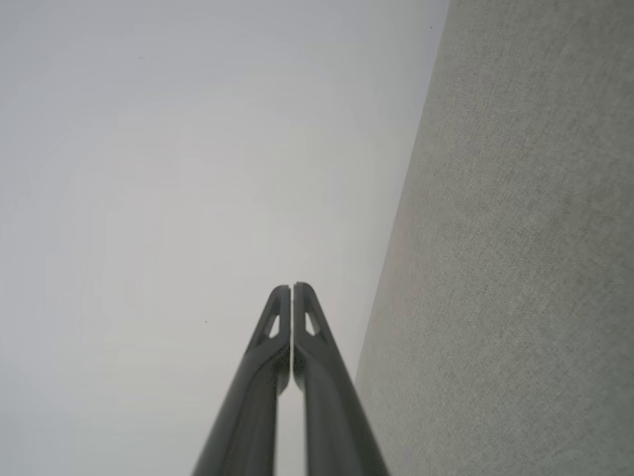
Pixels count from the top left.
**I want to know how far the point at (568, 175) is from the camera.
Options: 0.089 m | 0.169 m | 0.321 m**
0.169 m

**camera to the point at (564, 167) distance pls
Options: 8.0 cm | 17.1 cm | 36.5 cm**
17.1 cm

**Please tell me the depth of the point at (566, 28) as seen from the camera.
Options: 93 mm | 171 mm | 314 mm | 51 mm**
171 mm

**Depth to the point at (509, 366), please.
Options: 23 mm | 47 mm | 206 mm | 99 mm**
206 mm

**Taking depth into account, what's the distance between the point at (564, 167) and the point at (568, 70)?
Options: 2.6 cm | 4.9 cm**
4.9 cm

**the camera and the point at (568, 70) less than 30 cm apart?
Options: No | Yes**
Yes

